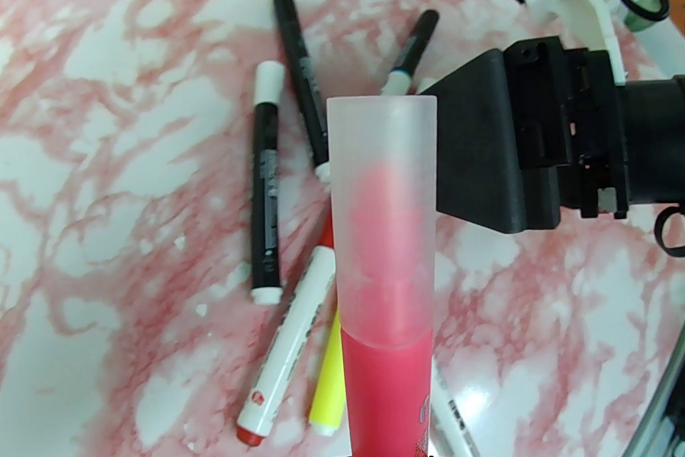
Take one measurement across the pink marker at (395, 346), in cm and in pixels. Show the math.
True size ~ 1.4 cm
Edges: (342, 346), (432, 346)
Apparent size = 432 - 342 = 90 px
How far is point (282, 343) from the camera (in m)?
0.209
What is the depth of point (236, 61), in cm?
24.9
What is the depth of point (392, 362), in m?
0.067
